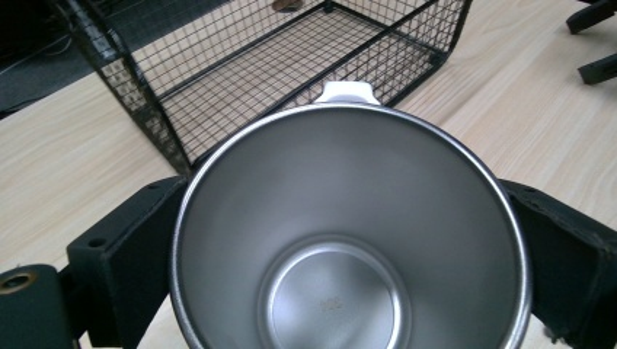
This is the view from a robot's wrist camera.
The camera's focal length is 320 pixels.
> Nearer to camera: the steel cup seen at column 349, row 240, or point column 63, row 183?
the steel cup seen at column 349, row 240
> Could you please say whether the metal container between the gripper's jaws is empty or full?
It is empty
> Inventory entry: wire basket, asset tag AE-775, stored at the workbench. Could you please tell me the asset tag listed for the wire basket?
The asset tag listed for the wire basket is AE-775.
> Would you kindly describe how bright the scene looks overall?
Fairly well lit
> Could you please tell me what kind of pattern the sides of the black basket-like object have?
A wire grid pattern
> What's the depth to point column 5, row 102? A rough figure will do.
143 cm
